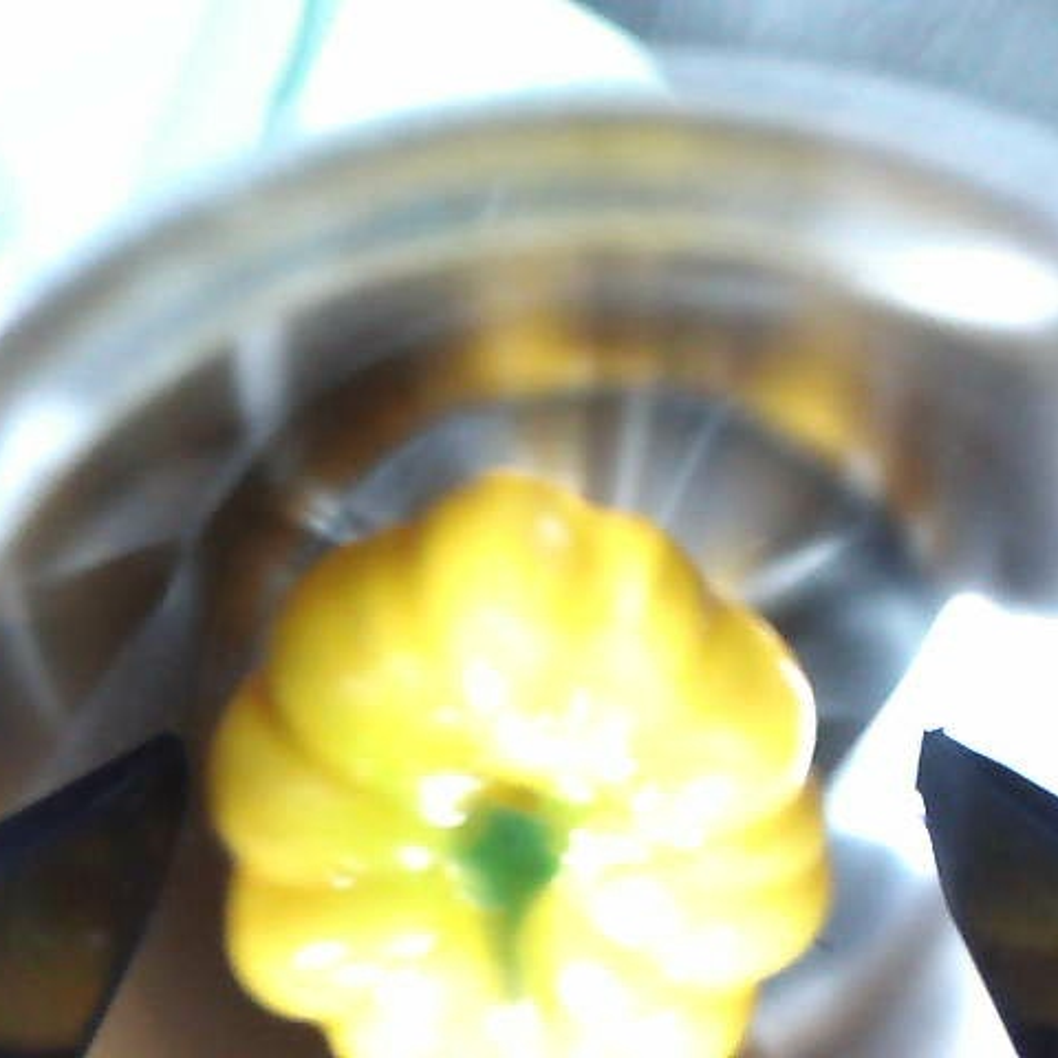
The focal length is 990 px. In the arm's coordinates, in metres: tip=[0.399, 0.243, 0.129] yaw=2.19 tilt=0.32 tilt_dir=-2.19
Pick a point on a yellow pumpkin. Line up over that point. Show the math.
Yellow pumpkin: pixel (523, 862)
Spot straight below the gripper: (559, 764)
Error right in the picture ≈ -0.003 m
Error up in the picture ≈ -0.008 m
Picture right, in the arm's axes = (cos(yaw), sin(yaw)) = (cos(2.19), sin(2.19)) = (-0.580, 0.814)
Picture up, in the arm's axes = (-sin(yaw), cos(yaw)) = (-0.814, -0.580)
Move = error right × picture right + error up × picture up = -0.003 × (-0.580, 0.814) + (-0.008) × (-0.814, -0.580) = (0.008, 0.002) m
New position = tip + move = (0.399, 0.243) + (0.008, 0.002) = (0.407, 0.245) m
Length of the move = √(0.008² + 0.002²) = 0.008 m
Lined up before moving (within 0.02 m)? 0.008 < 0.02, so yes
